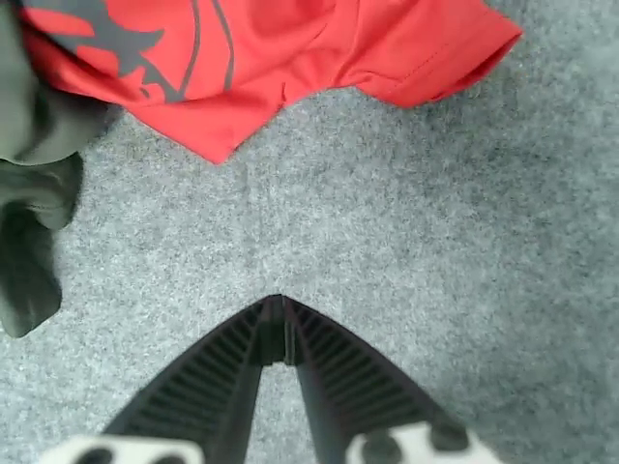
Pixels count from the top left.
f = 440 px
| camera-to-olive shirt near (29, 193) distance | 0.231 m |
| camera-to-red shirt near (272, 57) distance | 0.192 m |
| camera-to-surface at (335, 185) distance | 0.242 m |
